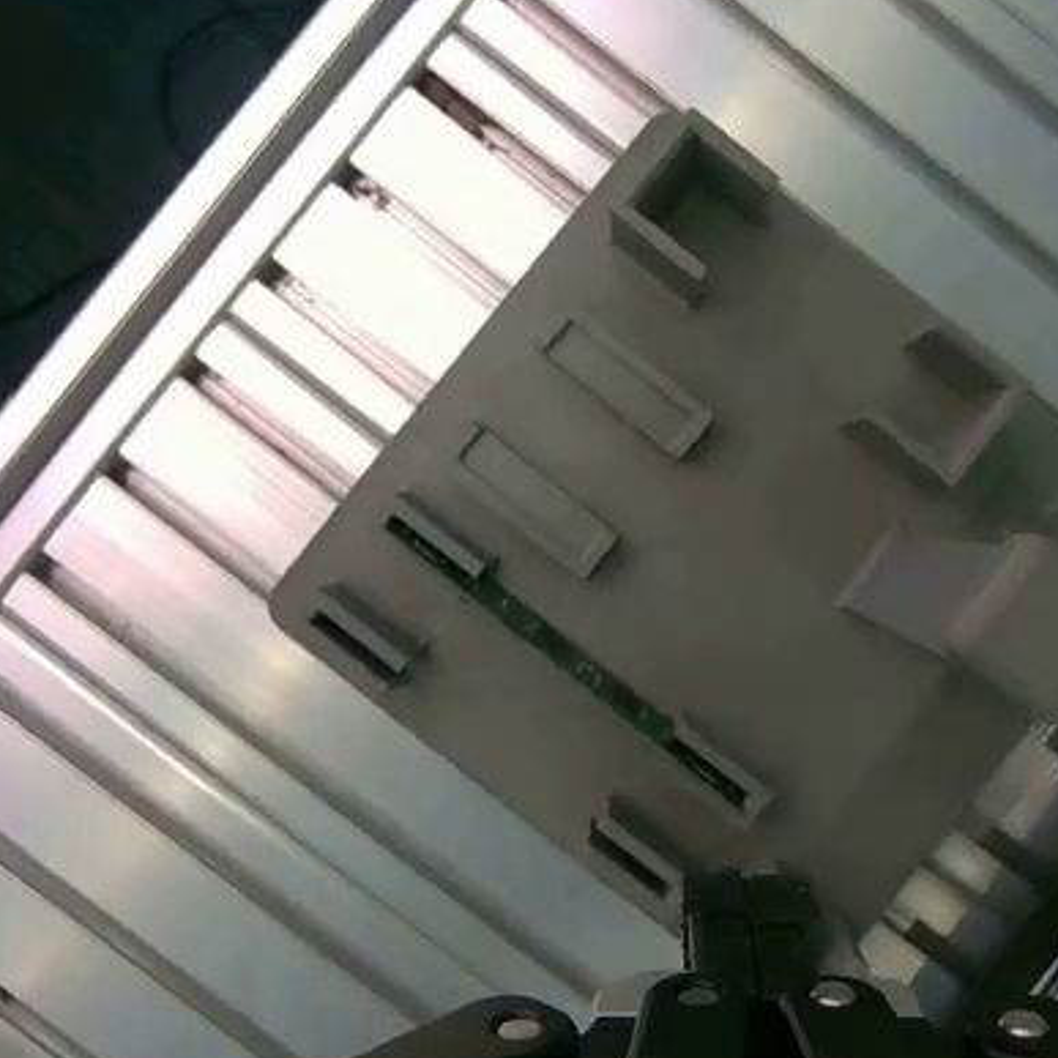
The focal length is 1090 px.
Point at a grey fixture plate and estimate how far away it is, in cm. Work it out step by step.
Position in the image: (758, 490)
Opposite edges: (465, 350), (991, 777)
Size in the image = sqrt((991 - 465)^2 + (777 - 350)^2) = 677 px
Actual size: about 21.6 cm
Depth = focal length * actual size / size in the image = 1090 * 21.6 / 677 = 34.8 cm
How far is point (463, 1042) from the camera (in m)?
0.106
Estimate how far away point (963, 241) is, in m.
0.351
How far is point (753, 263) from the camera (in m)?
0.342
